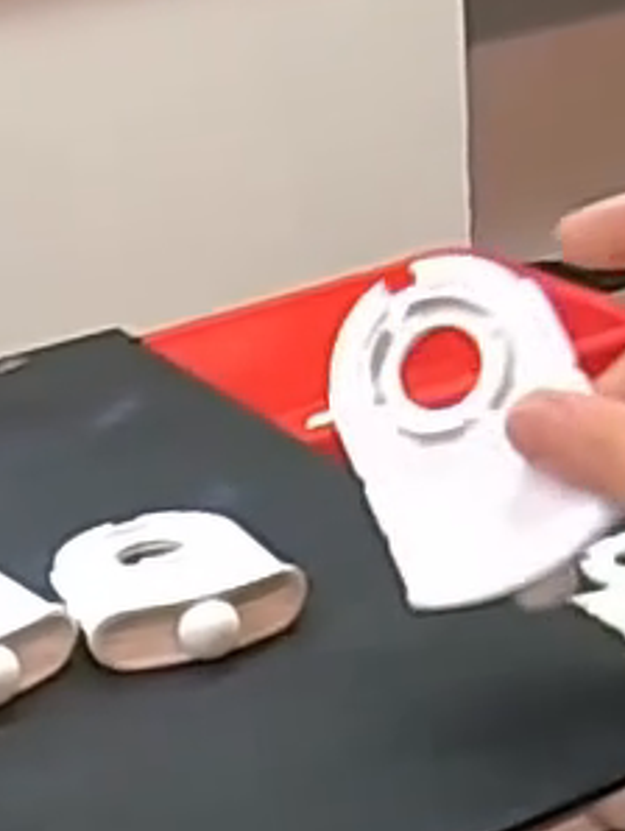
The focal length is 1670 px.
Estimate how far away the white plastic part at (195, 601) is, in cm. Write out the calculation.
Endpoints: (65, 611), (301, 571)
Real size ≈ 6.7 cm
Apparent size = √((301 − 65)² + (611 − 571)²) = 239 px
Depth = focal length × real size ÷ apparent size = 1670 × 6.7 ÷ 239 = 46.8 cm
